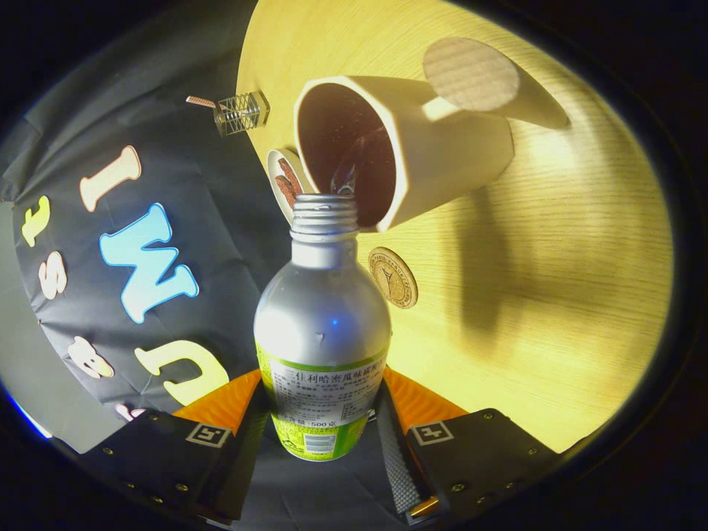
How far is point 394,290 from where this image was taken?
0.39 meters

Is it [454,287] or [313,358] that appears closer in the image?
[313,358]

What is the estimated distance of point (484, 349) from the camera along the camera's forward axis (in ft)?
0.88

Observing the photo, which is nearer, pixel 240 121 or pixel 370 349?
pixel 370 349

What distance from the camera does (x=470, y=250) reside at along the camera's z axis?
228mm

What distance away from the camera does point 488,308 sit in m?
0.24

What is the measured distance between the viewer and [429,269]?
0.977 feet

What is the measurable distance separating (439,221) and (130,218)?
2.746 feet

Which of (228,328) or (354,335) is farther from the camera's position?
(228,328)

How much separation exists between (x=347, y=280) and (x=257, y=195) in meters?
0.68

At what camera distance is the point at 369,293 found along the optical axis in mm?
98

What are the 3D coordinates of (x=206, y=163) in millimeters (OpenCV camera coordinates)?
(-445, -379, 592)

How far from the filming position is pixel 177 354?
1.863 ft

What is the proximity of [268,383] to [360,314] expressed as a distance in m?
0.06

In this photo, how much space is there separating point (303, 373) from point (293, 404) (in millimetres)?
27

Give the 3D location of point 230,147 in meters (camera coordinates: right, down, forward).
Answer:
(-0.378, -0.447, 0.615)

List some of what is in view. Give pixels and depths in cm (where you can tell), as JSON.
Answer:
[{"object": "silver bottle", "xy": [321, 318], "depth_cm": 8.5}, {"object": "white cup", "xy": [433, 159]}, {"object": "light wooden table", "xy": [566, 281]}, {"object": "small round wooden coaster", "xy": [393, 277], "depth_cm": 37.0}, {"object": "round ribbed disc", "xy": [470, 74]}, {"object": "small white dish", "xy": [285, 182], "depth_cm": 43.9}]

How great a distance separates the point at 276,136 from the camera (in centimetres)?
43.9
